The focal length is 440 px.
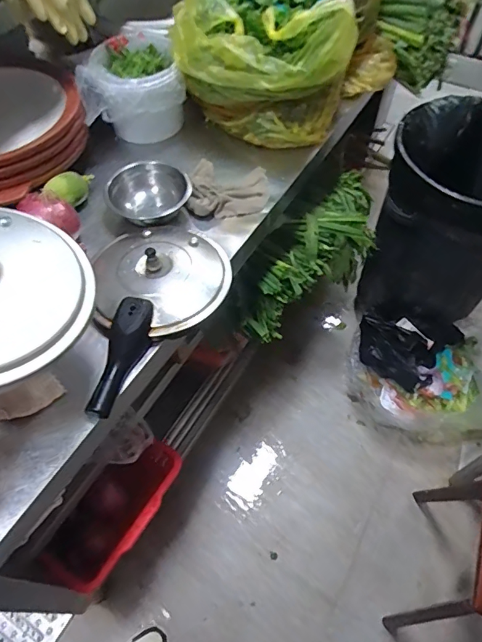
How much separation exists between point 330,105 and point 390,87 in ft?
4.458

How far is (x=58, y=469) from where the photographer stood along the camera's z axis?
626 mm

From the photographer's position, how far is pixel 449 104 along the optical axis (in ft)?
4.202

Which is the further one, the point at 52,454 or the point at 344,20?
the point at 344,20

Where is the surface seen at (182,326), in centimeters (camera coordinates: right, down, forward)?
(-9.7, 0.9, 73.5)

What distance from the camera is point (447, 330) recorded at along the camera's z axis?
57.53 inches

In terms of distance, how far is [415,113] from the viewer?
1287 mm

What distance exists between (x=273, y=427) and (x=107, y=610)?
2.348 feet

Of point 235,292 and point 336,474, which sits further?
point 336,474

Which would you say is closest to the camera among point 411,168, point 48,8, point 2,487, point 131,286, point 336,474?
point 2,487

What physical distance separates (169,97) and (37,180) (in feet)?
1.146

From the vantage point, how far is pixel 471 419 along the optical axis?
140.4cm

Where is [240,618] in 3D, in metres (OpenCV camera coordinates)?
(-0.001, 0.820, 1.218)

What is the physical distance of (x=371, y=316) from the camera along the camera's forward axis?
1.468 meters

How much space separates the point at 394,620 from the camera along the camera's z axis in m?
1.179

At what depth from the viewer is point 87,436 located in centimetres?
65.6

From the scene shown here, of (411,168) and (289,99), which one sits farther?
(411,168)

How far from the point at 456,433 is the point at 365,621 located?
0.628m

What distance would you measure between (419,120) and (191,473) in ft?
4.146

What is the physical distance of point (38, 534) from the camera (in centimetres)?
84.6

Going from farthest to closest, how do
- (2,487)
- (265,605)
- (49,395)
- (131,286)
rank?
(265,605) > (131,286) > (49,395) > (2,487)

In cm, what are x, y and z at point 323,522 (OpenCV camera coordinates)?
(25.4, 61.8, 135.5)

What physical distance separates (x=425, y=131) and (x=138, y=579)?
1541mm
